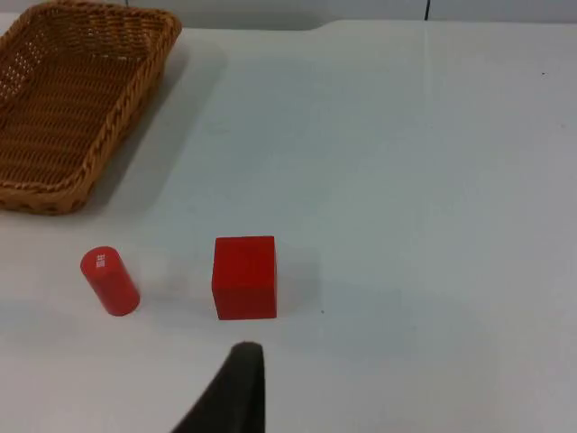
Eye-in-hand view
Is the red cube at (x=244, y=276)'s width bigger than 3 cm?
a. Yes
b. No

a.

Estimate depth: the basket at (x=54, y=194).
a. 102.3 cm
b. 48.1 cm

b.

